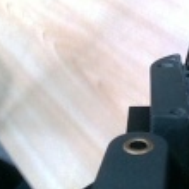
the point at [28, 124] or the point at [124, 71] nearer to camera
The point at [124, 71] is nearer the lens.
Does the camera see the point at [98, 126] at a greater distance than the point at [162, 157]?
Yes.
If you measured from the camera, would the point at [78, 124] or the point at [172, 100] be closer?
Should be the point at [172, 100].
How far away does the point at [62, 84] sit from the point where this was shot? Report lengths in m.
Looks like 0.425m.
